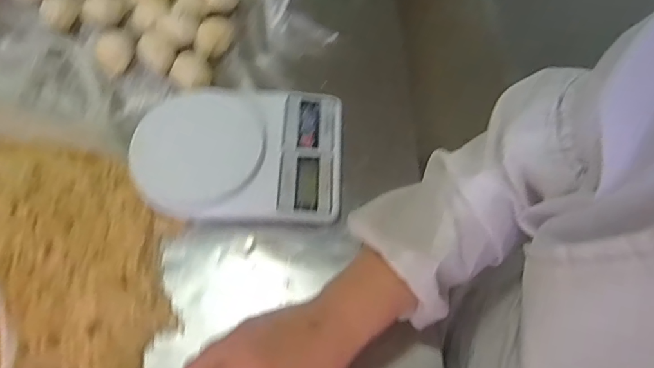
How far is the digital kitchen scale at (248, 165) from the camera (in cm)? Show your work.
Edge pixels: (128, 154), (341, 158)
Actual size ≈ 22.1 cm
Size in the image = √((341 − 128)² + (158 − 154)²) = 213 px
Focal length ≈ 480 px
Distance from the camera = focal length × actual size ÷ size in the image = 480 × 22.1 ÷ 213 = 49.8 cm
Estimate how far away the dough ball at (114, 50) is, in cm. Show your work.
Edge pixels: (113, 28), (113, 77)
Actual size ≈ 5.8 cm
Size in the image = 77 − 28 = 49 px
Distance from the camera = focal length × actual size ÷ size in the image = 480 × 5.8 ÷ 49 = 56.8 cm
